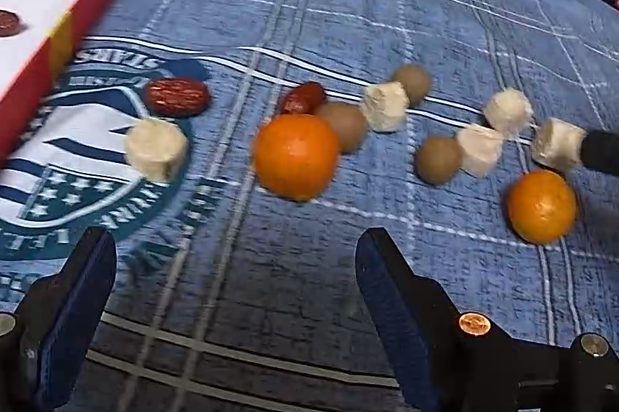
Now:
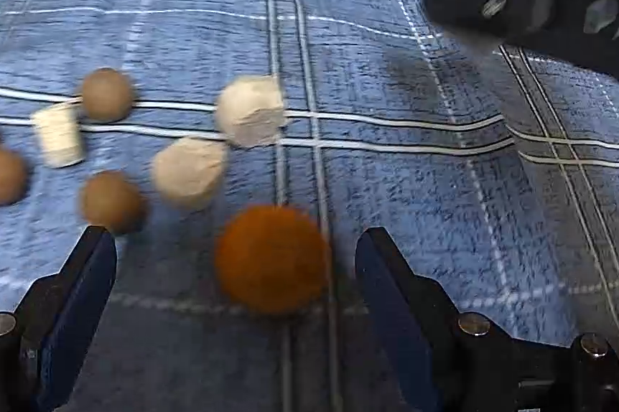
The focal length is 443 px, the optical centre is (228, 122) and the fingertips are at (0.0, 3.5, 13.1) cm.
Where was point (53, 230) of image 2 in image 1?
[387, 176]
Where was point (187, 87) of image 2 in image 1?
[452, 91]
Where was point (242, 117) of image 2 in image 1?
[510, 117]
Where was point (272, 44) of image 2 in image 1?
[497, 72]
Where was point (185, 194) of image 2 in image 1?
[485, 161]
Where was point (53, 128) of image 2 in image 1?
[392, 99]
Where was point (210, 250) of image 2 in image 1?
[497, 203]
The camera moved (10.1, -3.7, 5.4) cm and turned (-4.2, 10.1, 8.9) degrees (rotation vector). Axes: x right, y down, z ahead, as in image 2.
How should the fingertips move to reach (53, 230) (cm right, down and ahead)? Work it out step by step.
Match in image 1: (387, 176)
Lens distortion: too large to triangulate
Depth by eye ≈ 14.5 cm
Right of the camera ≈ -6.2 cm
Down from the camera ≈ 3.8 cm
From the fingertips = (right, down, depth) - fingertips = (-6.2, 3.8, 14.5) - (0.0, 3.5, 13.1) = (-6.2, 0.3, 1.4) cm
Between the fingers? no
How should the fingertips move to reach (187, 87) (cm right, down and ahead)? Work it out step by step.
Match in image 1: (452, 91)
Lens distortion: too large to triangulate
Depth by eye ≈ 19.7 cm
Right of the camera = (x - centre x) × depth / focal length = (187 - 228) × 19.7 / 443 = -1.8 cm
Down from the camera = (y - centre y) × depth / focal length = (87 - 122) × 19.7 / 443 = -1.6 cm
From the fingertips = (right, down, depth) - fingertips = (-1.8, -1.6, 19.7) - (0.0, 3.5, 13.1) = (-1.8, -5.1, 6.6) cm
Between the fingers? no
